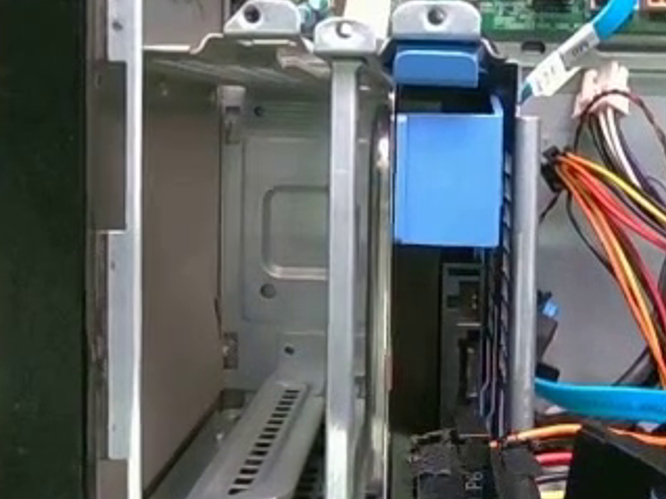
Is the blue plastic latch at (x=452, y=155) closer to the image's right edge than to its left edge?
yes
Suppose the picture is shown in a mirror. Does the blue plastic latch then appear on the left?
yes
